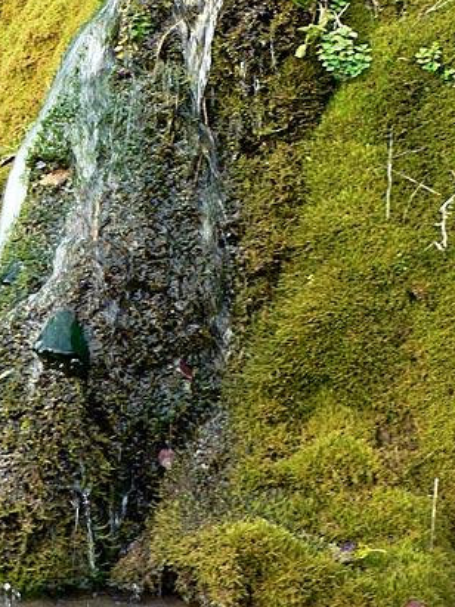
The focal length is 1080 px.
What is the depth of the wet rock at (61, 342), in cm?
400.8
